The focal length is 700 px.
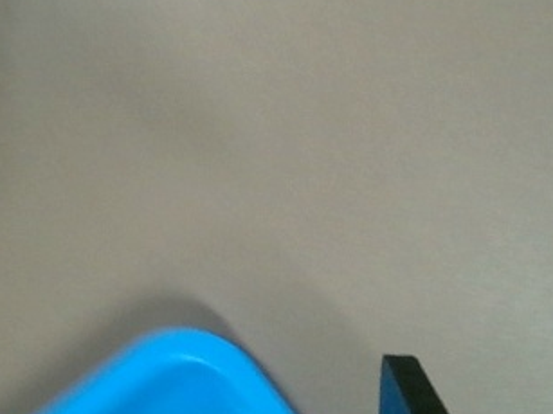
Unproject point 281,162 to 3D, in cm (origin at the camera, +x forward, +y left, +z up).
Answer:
(33.6, -0.2, 2.2)

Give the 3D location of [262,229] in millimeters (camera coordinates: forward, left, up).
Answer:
(340, 8, -10)

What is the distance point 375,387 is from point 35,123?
0.687 feet

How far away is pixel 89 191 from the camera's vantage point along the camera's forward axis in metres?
0.341

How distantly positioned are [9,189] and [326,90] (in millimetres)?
165

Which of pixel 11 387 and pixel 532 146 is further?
pixel 11 387

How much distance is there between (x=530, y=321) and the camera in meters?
0.342

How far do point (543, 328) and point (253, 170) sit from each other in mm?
153

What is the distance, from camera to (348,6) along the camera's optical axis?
0.326 m

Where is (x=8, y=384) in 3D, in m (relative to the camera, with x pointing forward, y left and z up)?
(0.354, 0.136, -0.089)

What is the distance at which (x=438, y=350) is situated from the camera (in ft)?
1.131

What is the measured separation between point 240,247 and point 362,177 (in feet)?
0.222

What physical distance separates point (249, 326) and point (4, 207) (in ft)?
0.445

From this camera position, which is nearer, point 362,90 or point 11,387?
point 362,90

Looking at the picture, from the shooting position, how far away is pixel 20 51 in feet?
1.092

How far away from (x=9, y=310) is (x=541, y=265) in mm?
258

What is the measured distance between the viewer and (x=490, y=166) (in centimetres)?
33.3

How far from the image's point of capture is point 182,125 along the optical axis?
33.5 centimetres

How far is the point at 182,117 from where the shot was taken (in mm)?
335

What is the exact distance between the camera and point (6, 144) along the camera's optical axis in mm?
339
